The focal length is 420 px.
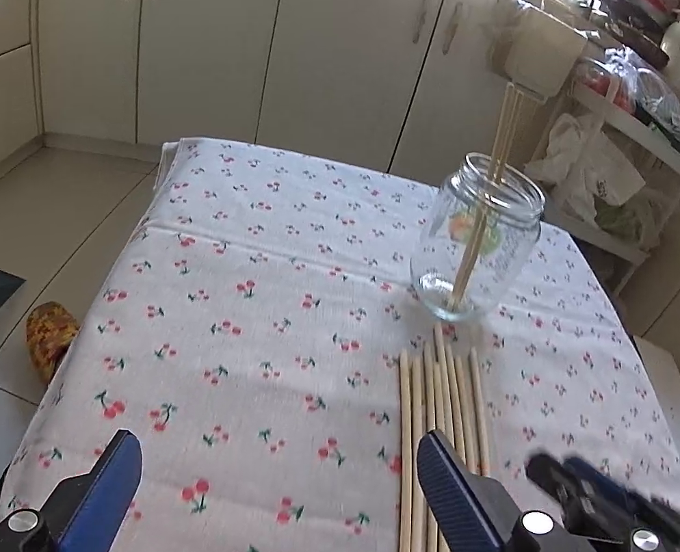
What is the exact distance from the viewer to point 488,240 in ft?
0.93

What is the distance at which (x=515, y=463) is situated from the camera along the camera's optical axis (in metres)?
0.24

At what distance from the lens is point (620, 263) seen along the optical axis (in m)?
1.00

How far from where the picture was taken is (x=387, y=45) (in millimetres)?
917

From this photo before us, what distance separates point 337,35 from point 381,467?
983mm

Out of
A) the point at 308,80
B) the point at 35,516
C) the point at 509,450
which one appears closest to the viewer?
the point at 35,516

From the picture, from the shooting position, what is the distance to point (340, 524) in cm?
18.4

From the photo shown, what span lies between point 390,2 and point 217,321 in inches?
36.26

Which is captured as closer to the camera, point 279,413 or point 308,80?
point 279,413

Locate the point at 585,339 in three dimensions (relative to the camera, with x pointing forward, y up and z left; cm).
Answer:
(37.2, -5.5, -25.1)

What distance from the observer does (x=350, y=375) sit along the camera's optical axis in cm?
26.3

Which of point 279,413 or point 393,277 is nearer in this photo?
point 279,413

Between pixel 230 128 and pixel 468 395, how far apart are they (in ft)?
3.39

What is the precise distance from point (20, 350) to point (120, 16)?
897 mm

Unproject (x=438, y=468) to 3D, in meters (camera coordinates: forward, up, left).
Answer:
(0.104, -0.051, -0.028)

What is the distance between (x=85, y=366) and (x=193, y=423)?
0.07 meters

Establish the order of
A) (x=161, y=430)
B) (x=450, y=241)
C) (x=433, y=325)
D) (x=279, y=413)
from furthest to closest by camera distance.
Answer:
(x=433, y=325)
(x=450, y=241)
(x=279, y=413)
(x=161, y=430)

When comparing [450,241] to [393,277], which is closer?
[450,241]

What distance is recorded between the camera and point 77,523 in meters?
0.06

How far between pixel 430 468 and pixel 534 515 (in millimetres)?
40

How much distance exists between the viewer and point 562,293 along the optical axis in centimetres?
42.1

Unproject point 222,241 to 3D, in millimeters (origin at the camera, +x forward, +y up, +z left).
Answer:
(327, 29, 93)

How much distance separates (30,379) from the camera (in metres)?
0.59
